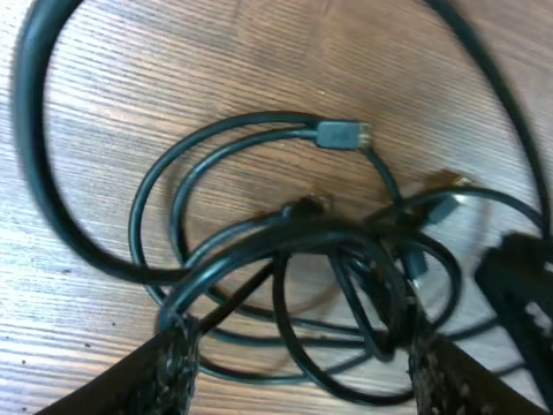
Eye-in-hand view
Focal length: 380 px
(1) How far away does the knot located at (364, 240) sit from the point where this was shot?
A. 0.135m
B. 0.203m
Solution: A
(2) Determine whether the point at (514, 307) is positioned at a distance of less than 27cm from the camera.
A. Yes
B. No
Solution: A
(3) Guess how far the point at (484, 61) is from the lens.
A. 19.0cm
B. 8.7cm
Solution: A
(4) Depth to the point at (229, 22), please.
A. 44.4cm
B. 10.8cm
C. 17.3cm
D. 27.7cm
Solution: C
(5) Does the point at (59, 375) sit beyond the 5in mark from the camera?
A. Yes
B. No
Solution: A
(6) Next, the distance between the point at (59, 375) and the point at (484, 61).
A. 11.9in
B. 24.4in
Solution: A
